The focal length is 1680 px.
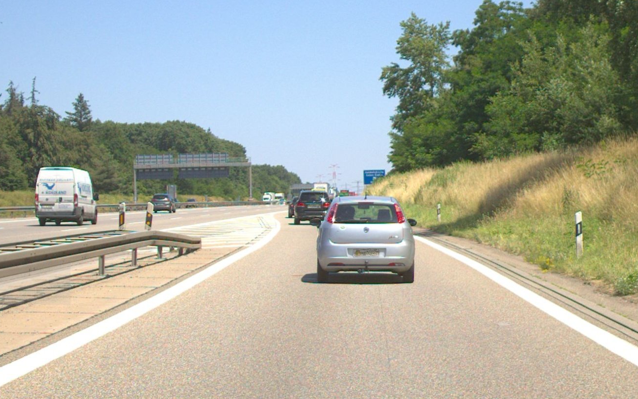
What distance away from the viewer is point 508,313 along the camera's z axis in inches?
820

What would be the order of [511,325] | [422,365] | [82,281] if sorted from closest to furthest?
[422,365] < [511,325] < [82,281]

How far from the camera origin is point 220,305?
22473 mm

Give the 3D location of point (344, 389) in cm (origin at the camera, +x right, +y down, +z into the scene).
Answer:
(20, 147, 1309)

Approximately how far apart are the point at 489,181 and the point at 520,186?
1223 centimetres

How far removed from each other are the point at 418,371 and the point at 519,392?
5.50 ft

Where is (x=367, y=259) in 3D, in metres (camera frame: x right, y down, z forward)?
(0.78, 0.95, 26.88)

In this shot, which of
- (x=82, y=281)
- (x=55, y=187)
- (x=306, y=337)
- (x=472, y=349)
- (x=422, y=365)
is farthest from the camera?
(x=55, y=187)

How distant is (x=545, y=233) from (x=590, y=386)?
3162 cm

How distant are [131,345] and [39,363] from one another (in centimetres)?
196

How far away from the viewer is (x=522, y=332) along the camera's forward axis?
60.5 feet

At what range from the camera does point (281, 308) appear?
2159 centimetres

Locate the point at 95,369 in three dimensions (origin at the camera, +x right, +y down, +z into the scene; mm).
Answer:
(-1906, 1440, 14328)

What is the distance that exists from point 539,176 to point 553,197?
1287cm

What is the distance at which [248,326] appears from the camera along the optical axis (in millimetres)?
18819

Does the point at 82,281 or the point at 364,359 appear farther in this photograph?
the point at 82,281

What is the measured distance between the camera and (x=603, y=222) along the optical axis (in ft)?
130

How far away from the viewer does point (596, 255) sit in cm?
3281

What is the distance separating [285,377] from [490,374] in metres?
1.74

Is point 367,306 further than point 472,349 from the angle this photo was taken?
Yes

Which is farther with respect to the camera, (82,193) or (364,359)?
(82,193)

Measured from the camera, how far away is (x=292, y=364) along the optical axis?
48.6ft

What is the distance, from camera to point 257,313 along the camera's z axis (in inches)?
814
